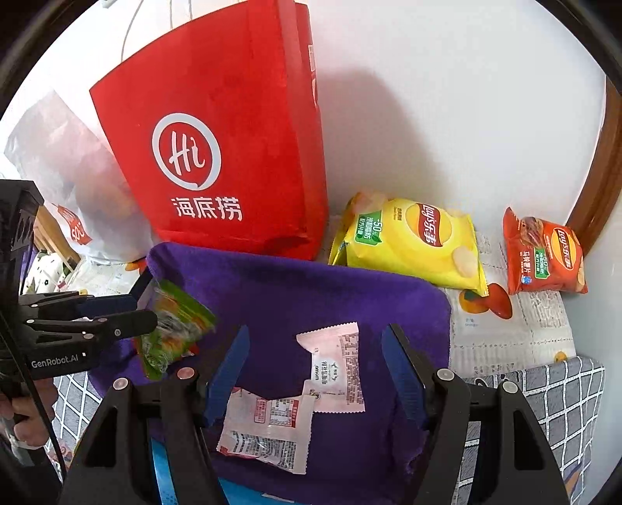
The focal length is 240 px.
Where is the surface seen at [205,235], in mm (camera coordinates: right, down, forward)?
(-128, -34, 259)

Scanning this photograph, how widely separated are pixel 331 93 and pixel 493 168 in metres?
0.24

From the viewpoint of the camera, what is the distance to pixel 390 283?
22.1 cm

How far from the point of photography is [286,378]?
7.62 inches

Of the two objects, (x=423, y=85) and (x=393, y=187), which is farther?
(x=393, y=187)

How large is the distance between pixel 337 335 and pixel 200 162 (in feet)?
0.64

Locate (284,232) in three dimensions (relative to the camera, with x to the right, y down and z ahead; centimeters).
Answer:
(-3.0, -3.1, 22.8)

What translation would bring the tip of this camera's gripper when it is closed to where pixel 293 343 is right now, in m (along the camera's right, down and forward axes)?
(-0.022, 0.037, 0.086)

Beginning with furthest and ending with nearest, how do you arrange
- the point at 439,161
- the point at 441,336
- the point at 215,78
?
1. the point at 439,161
2. the point at 441,336
3. the point at 215,78

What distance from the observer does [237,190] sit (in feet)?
0.66

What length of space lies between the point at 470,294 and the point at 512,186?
0.616 feet

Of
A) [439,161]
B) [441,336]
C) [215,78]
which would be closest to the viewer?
[215,78]

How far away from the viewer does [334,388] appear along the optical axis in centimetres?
17.3

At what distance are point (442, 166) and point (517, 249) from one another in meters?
0.15

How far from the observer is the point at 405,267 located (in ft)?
0.77

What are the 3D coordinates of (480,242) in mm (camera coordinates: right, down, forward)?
(245, -32, 295)

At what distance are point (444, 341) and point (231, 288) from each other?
8.86 inches

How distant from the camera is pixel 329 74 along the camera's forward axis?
8.41 inches

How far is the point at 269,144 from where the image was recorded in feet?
0.53

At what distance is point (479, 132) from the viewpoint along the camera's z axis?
0.22 metres

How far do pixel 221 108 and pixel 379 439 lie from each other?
0.28 m

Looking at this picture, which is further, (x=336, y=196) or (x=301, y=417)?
(x=336, y=196)

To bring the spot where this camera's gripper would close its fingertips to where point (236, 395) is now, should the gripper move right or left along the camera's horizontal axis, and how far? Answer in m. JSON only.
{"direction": "left", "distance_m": 0.067}

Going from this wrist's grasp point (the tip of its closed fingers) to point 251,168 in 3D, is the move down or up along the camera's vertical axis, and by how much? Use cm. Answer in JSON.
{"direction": "up", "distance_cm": 11.5}

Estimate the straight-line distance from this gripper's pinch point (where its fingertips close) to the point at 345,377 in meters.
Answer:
0.08

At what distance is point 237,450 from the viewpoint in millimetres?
138
